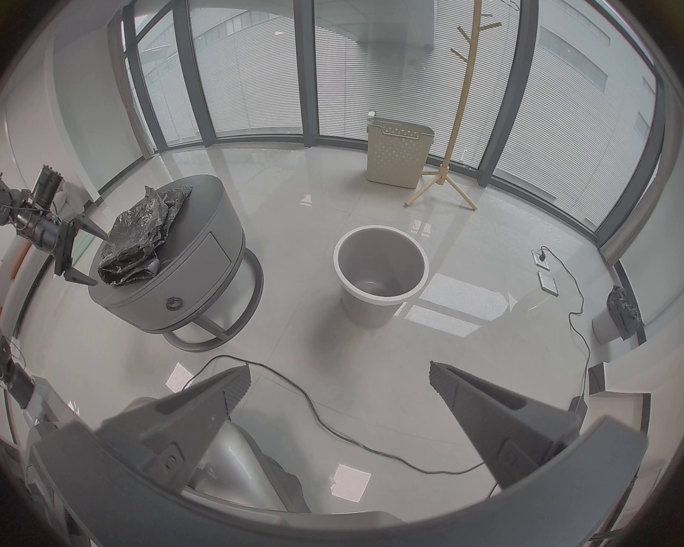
Input: How far does pixel 332,291 lie from the point of view of this shot? In centimeters, please. Leave out the unit.
Output: 67.3
Input: For this image, determine the depth of pixel 500,202. In centimeters, please. Leave out the unit.
Output: 107.9
Input: how far away is pixel 481,248 from the camera in this shot
In centimeters, please. Leave out the unit.
Output: 81.1
Input: Along the viewing direction, how far away is pixel 502,181? In centimeters, please. Leave out the unit.
Output: 114.9
Input: Which lies at a shorter distance from the camera: pixel 264,410 or pixel 376,120?
Output: pixel 264,410
Input: Please tell me the depth of pixel 358,175 as seen from the camera. In centimeters, please. Leave out the unit.
Output: 116.5
Input: Between pixel 358,175 and pixel 376,120, what's the distance? In centimeters, please. Leave out the unit.
Output: 36.6
